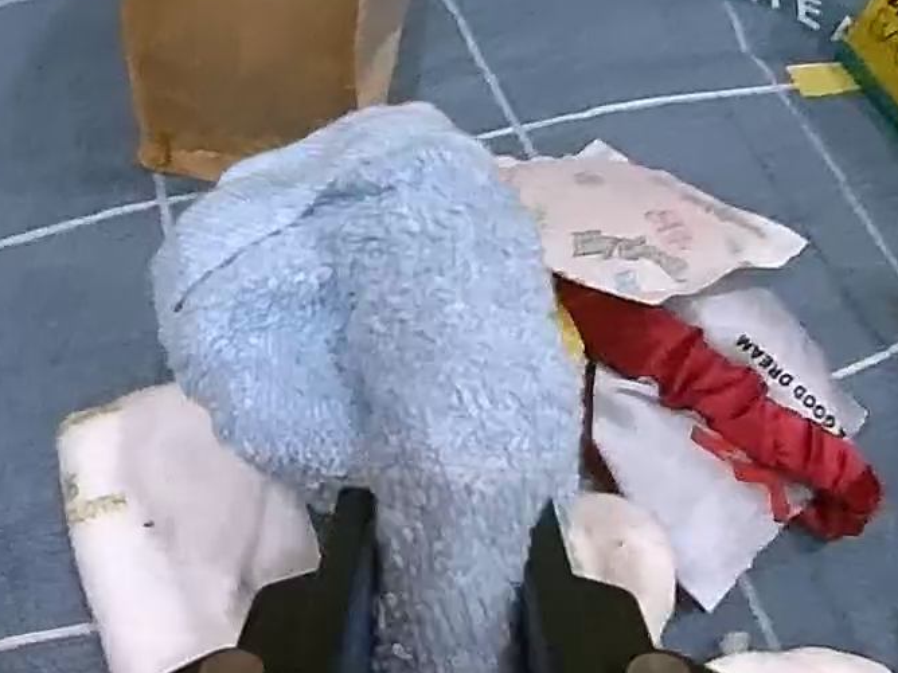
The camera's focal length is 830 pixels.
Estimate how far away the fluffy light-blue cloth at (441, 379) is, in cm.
13.5
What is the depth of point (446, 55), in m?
0.302
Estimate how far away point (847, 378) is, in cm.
25.0
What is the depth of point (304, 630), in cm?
8.5
